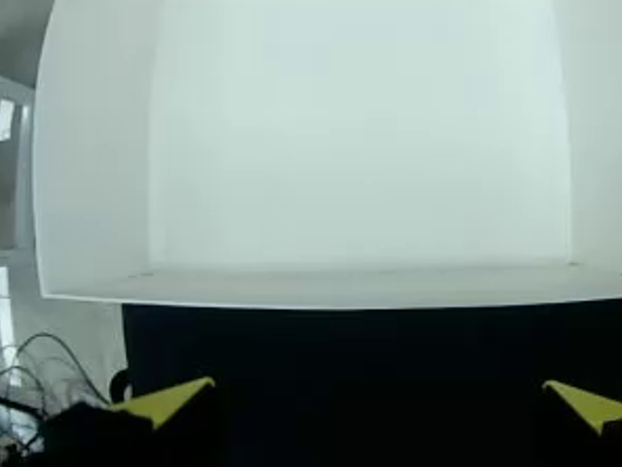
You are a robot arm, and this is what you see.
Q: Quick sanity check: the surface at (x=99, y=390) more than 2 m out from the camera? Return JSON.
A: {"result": false}
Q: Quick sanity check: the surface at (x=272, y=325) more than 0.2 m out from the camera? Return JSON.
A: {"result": true}
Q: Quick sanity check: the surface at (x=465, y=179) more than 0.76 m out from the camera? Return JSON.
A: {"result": false}
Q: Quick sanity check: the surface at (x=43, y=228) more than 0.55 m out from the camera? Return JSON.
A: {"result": false}
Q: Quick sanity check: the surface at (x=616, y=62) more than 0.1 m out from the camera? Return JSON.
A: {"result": true}
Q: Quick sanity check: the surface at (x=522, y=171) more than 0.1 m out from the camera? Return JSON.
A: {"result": true}
